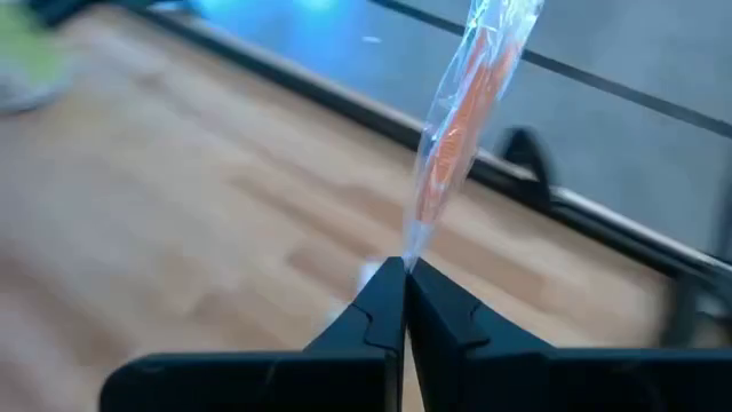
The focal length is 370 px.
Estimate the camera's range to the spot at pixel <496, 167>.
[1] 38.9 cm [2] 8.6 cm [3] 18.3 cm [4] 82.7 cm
[1] 38.9 cm
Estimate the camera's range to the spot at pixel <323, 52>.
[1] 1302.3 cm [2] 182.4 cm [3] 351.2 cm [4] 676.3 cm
[2] 182.4 cm
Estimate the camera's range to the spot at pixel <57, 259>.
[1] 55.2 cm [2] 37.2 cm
[2] 37.2 cm
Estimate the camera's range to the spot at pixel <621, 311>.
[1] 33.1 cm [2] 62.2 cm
[1] 33.1 cm
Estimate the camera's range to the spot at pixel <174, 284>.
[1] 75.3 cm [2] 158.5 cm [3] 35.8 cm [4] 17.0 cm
[3] 35.8 cm
